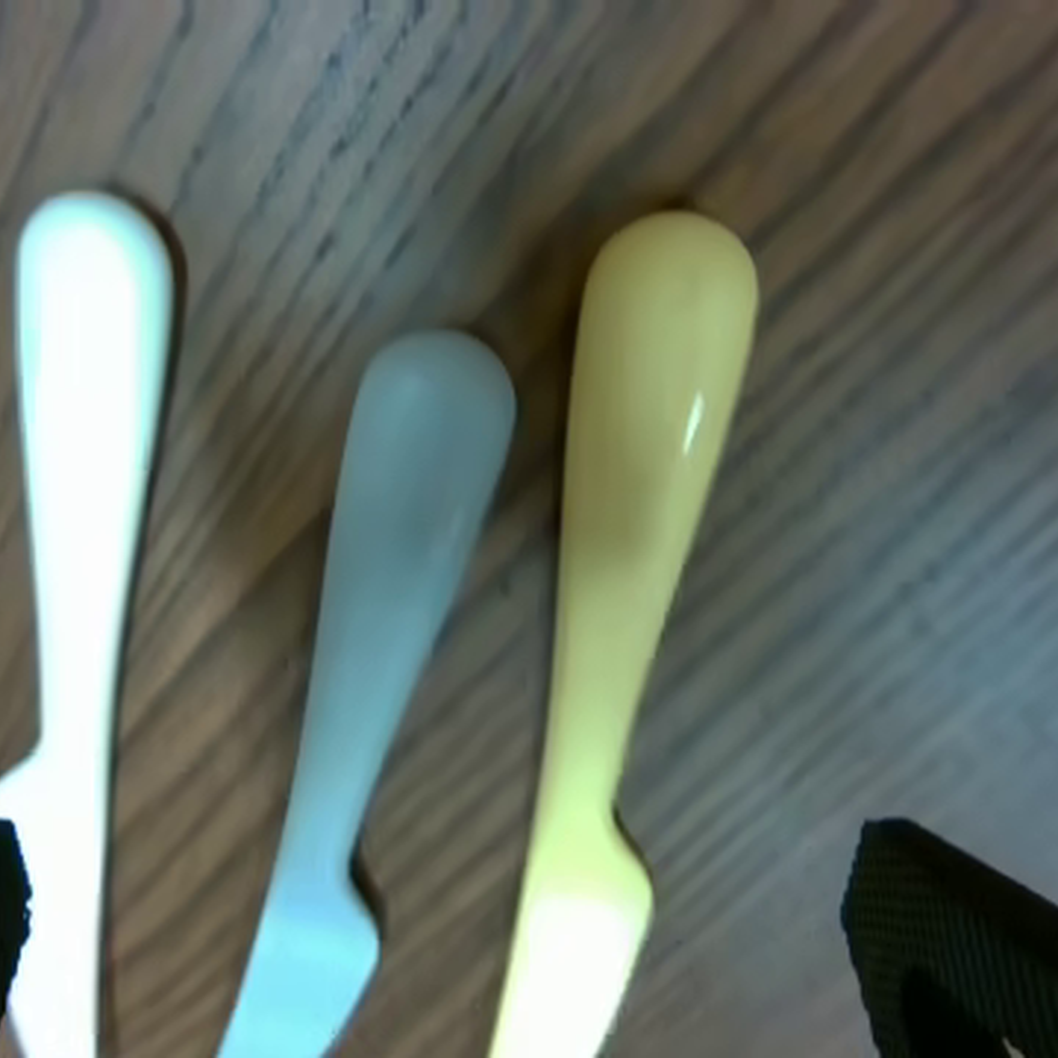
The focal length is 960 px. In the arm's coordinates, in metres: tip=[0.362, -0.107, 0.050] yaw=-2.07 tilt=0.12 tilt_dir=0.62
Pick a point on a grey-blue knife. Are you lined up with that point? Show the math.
Grey-blue knife: at (407, 592)
Spot straight below the gripper: (462, 611)
Error right in the picture ≈ -0.008 m
Error up in the picture ≈ 0.005 m
Picture right, in the arm's axes = (cos(yaw), sin(yaw)) = (cos(-2.07), sin(-2.07)) = (-0.479, -0.878)
Picture up, in the arm's axes = (-sin(yaw), cos(yaw)) = (0.878, -0.479)
Move = error right × picture right + error up × picture up = -0.008 × (-0.479, -0.878) + 0.005 × (0.878, -0.479) = (0.008, 0.005) m
Goal = tip + move = (0.362, -0.107) + (0.008, 0.005) = (0.370, -0.102) m
Length of the move = √(0.008² + 0.005²) = 0.009 m
Lined up (within 0.02 m)? 0.009 < 0.02, so yes
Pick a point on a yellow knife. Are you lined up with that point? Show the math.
Yellow knife: at (650, 530)
Spot straight below the gripper: (462, 611)
Error right in the picture ≈ 0.027 m
Error up in the picture ≈ 0.018 m
Picture right, in the arm's axes = (cos(yaw), sin(yaw)) = (cos(-2.07), sin(-2.07)) = (-0.479, -0.878)
Picture up, in the arm's axes = (-sin(yaw), cos(yaw)) = (0.878, -0.479)
Move = error right × picture right + error up × picture up = 0.027 × (-0.479, -0.878) + 0.018 × (0.878, -0.479) = (0.003, -0.032) m
Goal = tip + move = (0.362, -0.107) + (0.003, -0.032) = (0.365, -0.139) m
Length of the move = √(0.003² + (-0.032)²) = 0.032 m
Lined up (within 0.02 m)? 0.032 ≥ 0.02, so no
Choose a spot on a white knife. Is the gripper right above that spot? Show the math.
White knife: at (92, 442)
Spot straight below the gripper: (462, 611)
Error right in the picture ≈ -0.056 m
Error up in the picture ≈ 0.027 m
Picture right, in the arm's axes = (cos(yaw), sin(yaw)) = (cos(-2.07), sin(-2.07)) = (-0.479, -0.878)
Picture up, in the arm's axes = (-sin(yaw), cos(yaw)) = (0.878, -0.479)
Move = error right × picture right + error up × picture up = -0.056 × (-0.479, -0.878) + 0.027 × (0.878, -0.479) = (0.051, 0.036) m
Goal = tip + move = (0.362, -0.107) + (0.051, 0.036) = (0.413, -0.071) m
Length of the move = √(0.051² + 0.036²) = 0.062 m
Lined up (within 0.02 m)? 0.062 ≥ 0.02, so no
